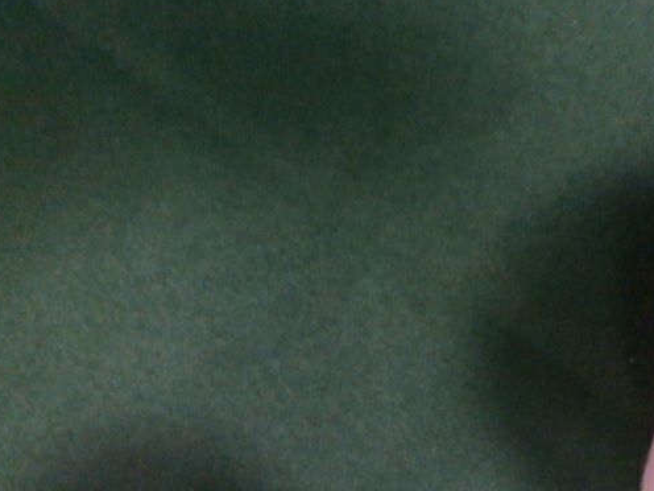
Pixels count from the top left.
Q1. The surface at x=288, y=78 — depth? No need to be exact. Say it as you would aloud.
A1. twenty-one centimetres

Q2. What depth does the camera see the surface at x=645, y=374 at? No need to be exact. Say it as you would aloud.
A2. twenty centimetres

Q3. At what distance from the camera does the surface at x=231, y=456 appear? No need to be exact. Say it as you would aloud.
A3. twenty-one centimetres

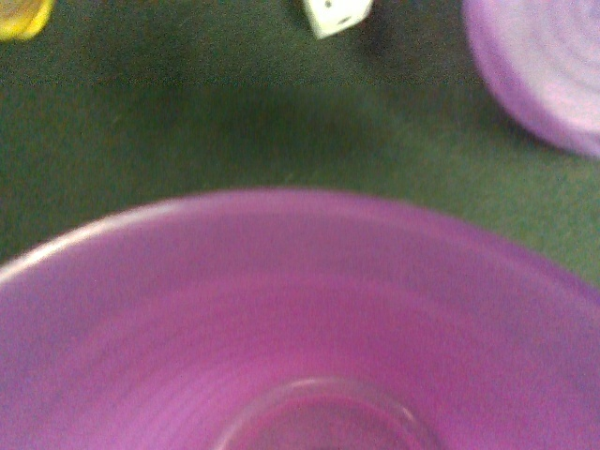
Q4. The surface at x=587, y=272 — depth? No need to be exact. Say it as you would aloud.
A4. eighteen centimetres

Q5. What depth does the camera see the surface at x=63, y=167 at? No need to be exact. Say it as you would aloud.
A5. eighteen centimetres

Q6. At what distance from the camera does the surface at x=148, y=130 appear? No need to be exact. Say it as you would aloud.
A6. eighteen centimetres

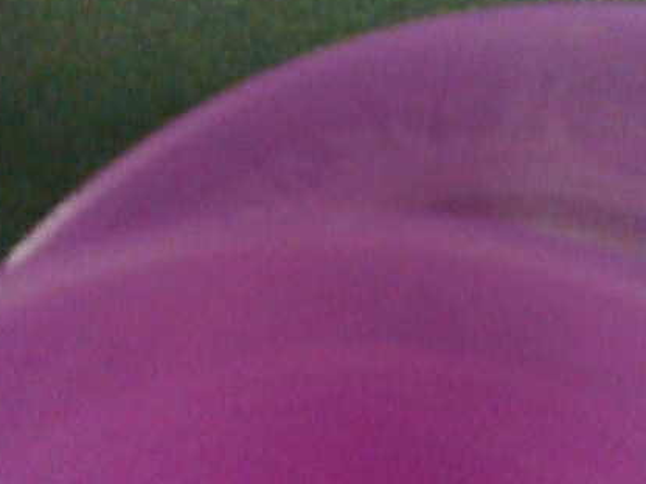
Q7. The surface at x=381, y=101 — depth? No need to be exact. Say it as you would aloud.
A7. eight centimetres

Q8. What depth does the camera see the surface at x=581, y=64 at? No need to be exact. Say it as you would aloud.
A8. eight centimetres

Q9. At what distance from the camera does the surface at x=93, y=145 appear? No need to be exact. Say it as you would aloud.
A9. twelve centimetres

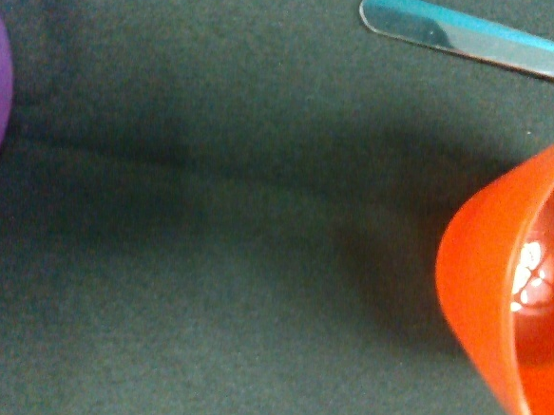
Q10. The surface at x=452, y=190 — depth? No need to be exact. Say it as you would aloud.
A10. seventeen centimetres

Q11. What depth does the camera see the surface at x=98, y=150 at? No need to be exact. Say it as you would aloud.
A11. eighteen centimetres

Q12. At what distance from the camera does the surface at x=483, y=22 appear? No need to be exact. Say it as you would aloud.
A12. seventeen centimetres

